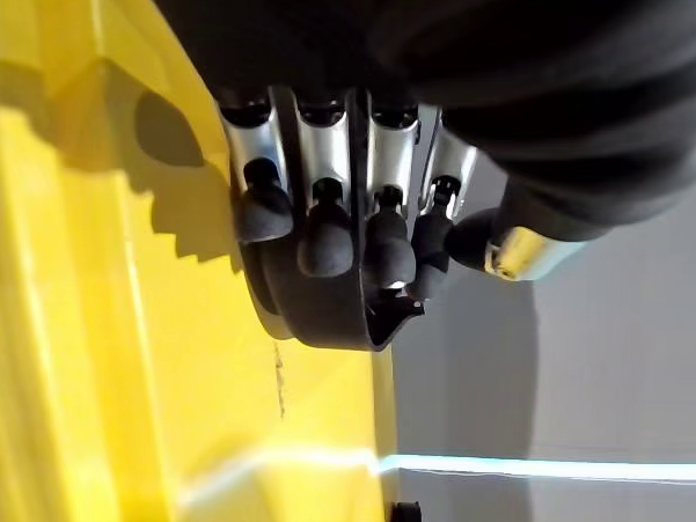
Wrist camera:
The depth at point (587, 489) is 79 cm.
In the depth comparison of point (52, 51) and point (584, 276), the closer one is point (52, 51).
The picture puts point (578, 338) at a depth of 77 cm.
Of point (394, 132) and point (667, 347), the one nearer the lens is point (394, 132).
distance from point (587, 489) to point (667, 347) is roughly 36 cm
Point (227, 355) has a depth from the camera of 15 cm.
